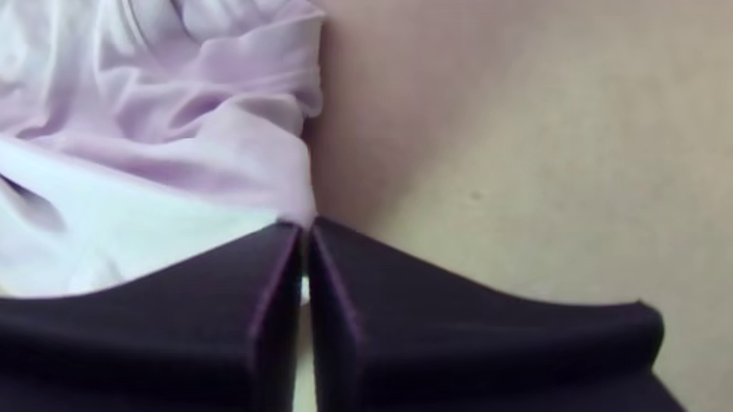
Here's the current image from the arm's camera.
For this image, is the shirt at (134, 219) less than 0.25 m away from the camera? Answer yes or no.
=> Yes
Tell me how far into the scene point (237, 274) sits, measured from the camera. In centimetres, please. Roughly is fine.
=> 7 cm
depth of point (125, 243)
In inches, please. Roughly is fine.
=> 7 in
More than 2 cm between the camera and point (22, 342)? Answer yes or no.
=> Yes
